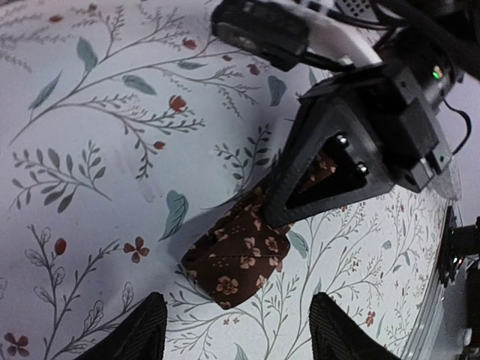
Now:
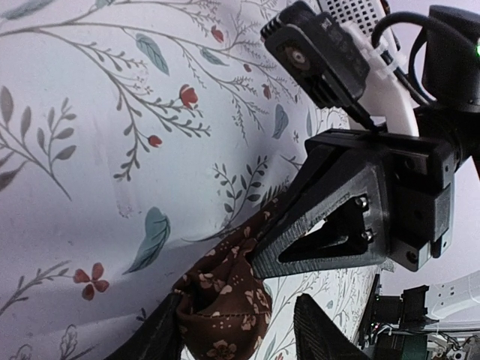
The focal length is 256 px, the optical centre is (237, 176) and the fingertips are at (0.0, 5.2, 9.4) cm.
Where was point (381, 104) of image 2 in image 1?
[336, 46]
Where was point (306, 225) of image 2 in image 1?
[298, 173]
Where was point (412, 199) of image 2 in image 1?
[385, 123]
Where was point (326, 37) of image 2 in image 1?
[252, 18]
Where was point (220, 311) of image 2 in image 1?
[215, 253]
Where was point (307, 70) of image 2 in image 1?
[256, 47]
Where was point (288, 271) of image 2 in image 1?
[300, 216]
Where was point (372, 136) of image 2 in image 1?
[344, 76]
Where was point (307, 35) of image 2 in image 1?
[236, 25]
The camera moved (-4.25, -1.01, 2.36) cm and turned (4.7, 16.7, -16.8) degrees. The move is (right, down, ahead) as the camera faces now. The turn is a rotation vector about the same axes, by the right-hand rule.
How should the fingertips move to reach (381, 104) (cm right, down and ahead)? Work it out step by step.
Match in image 1: (336, 46)
Lens distortion: noticeable, but triangulation still works here
Corrected for the turn = (336, 46) rotated by (-4.7, -16.7, 16.8) degrees = (282, 100)
Disparity in x = 282 - 381 = -99 px
Pixels from centre = 282 - 237 = 45 px
Depth = (focal length · move right - pixels from centre · move ahead) / disparity = (256 · (-4.25) - 45 · 2.36) / (-99) = (-1088 - 106.2) / (-99) = -1194.2 / (-99) = 12.1 cm
Right of the camera ≈ 7.8 cm
Down from the camera ≈ -3.9 cm
From the fingertips = (right, down, depth) - fingertips = (7.8, -3.9, 12.1) - (0.0, 5.2, 9.4) = (7.8, -9.1, 2.7) cm
Would the fingertips close on that exact spot? no
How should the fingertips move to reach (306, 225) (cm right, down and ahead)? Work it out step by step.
Match in image 1: (298, 173)
Lens distortion: small
Corrected for the turn = (298, 173) rotated by (-4.7, -16.7, 16.8) degrees = (219, 200)
Disparity in x = 219 - 306 = -87 px
Pixels from centre = 219 - 237 = -18 px
Depth = (focal length · move right - pixels from centre · move ahead) / disparity = (256 · (-4.25) - (-18) · 2.36) / (-87) = (-1088 - (-42.48)) / (-87) = -1045.52 / (-87) = 12.0 cm
Right of the camera ≈ 3.4 cm
Down from the camera ≈ 2.4 cm
From the fingertips = (right, down, depth) - fingertips = (3.4, 2.4, 12.0) - (0.0, 5.2, 9.4) = (3.4, -2.8, 2.6) cm
Would the fingertips close on that exact spot? no
